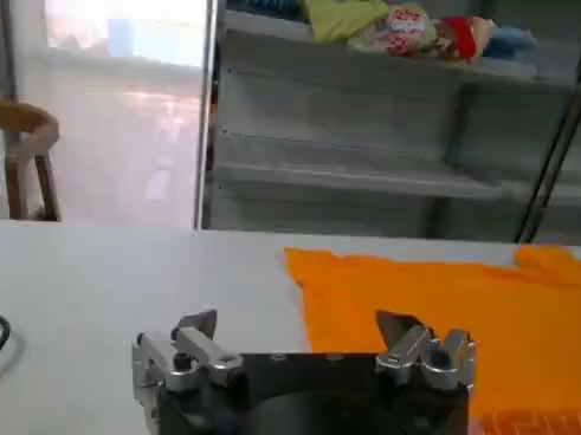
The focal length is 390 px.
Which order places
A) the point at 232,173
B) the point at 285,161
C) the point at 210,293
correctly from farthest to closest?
the point at 285,161 → the point at 232,173 → the point at 210,293

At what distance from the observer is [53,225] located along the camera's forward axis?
43.3cm

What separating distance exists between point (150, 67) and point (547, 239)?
1837 millimetres

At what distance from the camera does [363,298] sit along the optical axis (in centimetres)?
38.7

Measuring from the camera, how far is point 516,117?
1.218 metres

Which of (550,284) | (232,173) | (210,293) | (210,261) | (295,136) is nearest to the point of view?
(210,293)

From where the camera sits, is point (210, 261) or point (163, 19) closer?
point (210, 261)

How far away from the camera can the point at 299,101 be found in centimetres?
135.8

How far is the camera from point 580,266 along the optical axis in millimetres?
552

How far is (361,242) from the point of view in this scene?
52.3 centimetres

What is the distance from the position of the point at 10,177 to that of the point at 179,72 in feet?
2.392

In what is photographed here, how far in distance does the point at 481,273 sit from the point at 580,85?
2.863 feet

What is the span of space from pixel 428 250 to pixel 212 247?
0.948 feet

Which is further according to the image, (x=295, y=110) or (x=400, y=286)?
(x=295, y=110)

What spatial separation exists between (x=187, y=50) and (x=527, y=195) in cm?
122.1

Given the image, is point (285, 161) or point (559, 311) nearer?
point (559, 311)

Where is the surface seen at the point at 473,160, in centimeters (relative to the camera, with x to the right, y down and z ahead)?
(64.0, -20.1, 138.9)

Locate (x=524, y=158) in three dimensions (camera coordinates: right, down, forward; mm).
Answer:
(697, -174, 1185)

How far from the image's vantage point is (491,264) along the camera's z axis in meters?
0.520

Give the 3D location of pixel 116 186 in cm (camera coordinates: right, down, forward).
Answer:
(-69.9, -12.6, 153.9)

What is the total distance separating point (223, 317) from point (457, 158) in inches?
53.77

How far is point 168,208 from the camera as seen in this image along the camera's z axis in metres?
1.599

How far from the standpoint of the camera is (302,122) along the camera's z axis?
1389 mm
